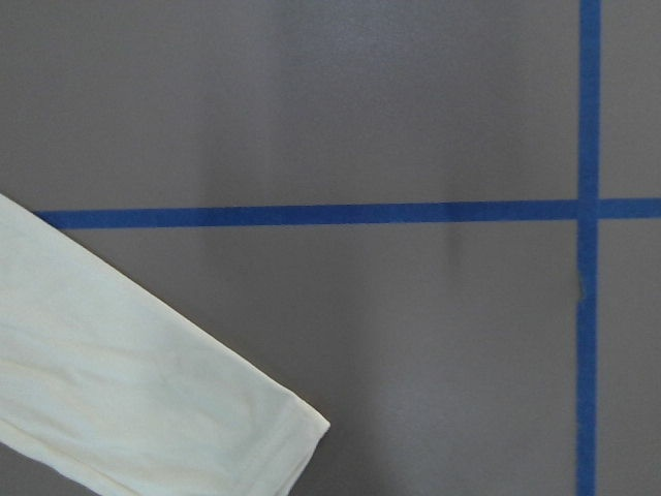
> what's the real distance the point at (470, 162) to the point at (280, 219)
10.0 cm
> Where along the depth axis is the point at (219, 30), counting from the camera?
24.2 cm
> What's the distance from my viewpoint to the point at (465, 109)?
23.6 cm
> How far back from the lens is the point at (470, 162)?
23.7 cm
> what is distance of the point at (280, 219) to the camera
24.6 cm
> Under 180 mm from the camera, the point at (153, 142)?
nope
